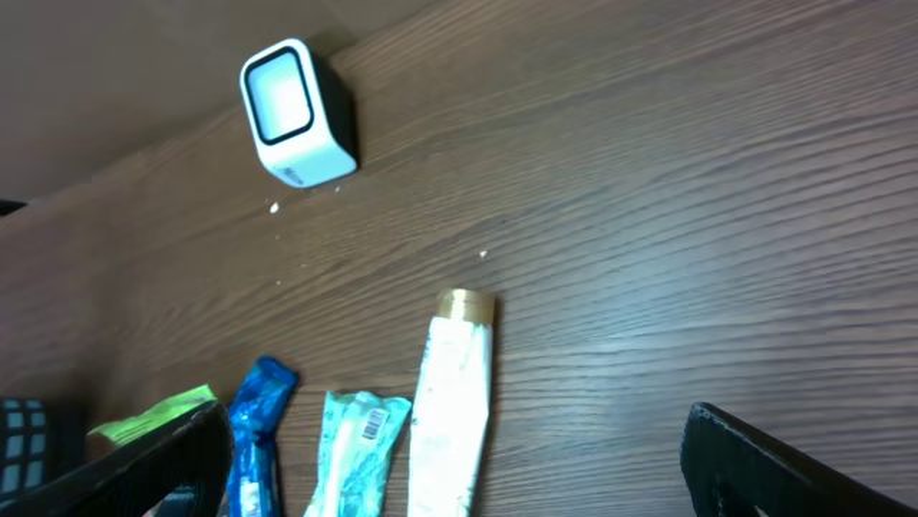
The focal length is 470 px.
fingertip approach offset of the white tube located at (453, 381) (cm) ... 22
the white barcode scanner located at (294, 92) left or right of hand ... left
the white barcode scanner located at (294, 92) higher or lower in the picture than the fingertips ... higher
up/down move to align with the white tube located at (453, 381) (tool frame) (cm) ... down: 17
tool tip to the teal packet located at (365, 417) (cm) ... 33
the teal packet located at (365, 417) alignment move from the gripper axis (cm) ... left: 8, then down: 22
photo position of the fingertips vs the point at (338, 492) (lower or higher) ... higher
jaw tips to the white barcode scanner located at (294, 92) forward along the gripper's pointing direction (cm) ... 40
